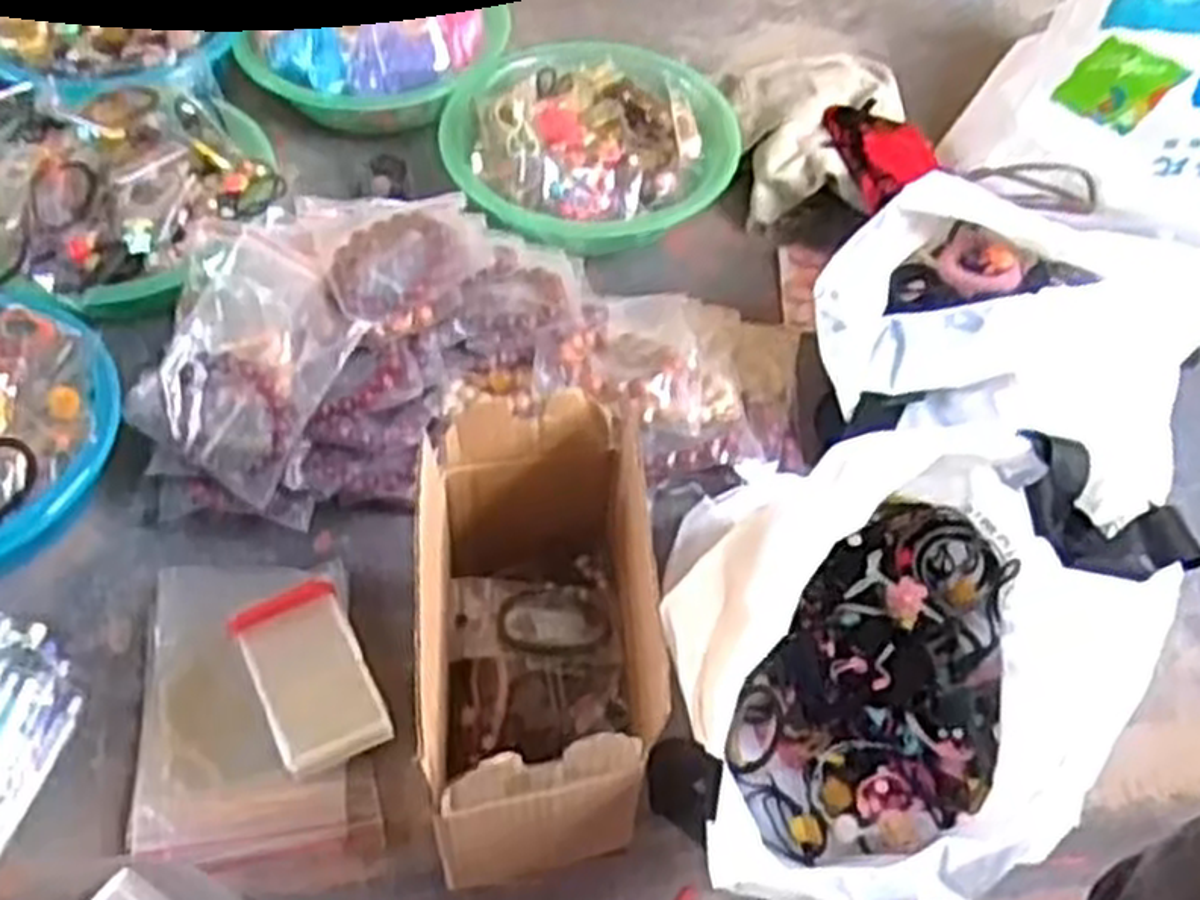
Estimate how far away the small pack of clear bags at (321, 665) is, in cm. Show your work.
Opposite edges: (273, 595), (345, 763)
True size ≈ 11.2 cm
Apparent size = √((345 − 273)² + (763 − 595)²) = 183 px
Focal length ≈ 1170 px
Distance from the camera = focal length × true size ÷ apparent size = 1170 × 11.2 ÷ 183 = 71.6 cm
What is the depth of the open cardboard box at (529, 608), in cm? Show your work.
Opposite edges: (494, 400), (545, 873)
True size ≈ 25.7 cm
Apparent size = √((545 − 494)² + (873 − 400)²) = 476 px
Distance from the camera = focal length × true size ÷ apparent size = 1170 × 25.7 ÷ 476 = 63.2 cm
